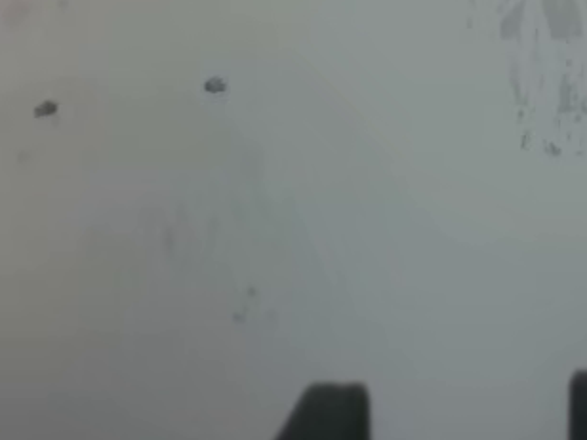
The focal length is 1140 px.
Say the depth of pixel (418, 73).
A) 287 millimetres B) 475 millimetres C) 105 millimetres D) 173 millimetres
B
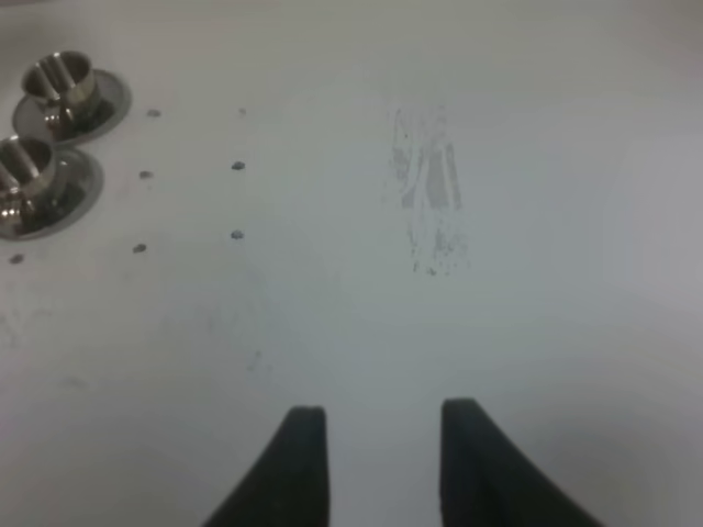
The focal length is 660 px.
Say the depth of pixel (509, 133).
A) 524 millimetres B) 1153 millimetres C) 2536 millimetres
A
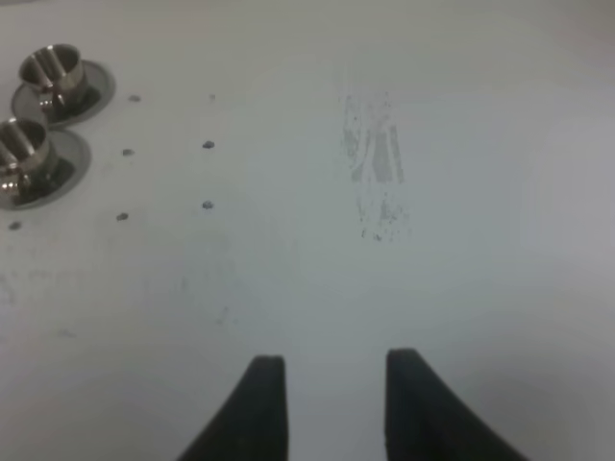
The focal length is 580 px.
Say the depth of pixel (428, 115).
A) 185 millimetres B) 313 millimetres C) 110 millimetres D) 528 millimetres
D
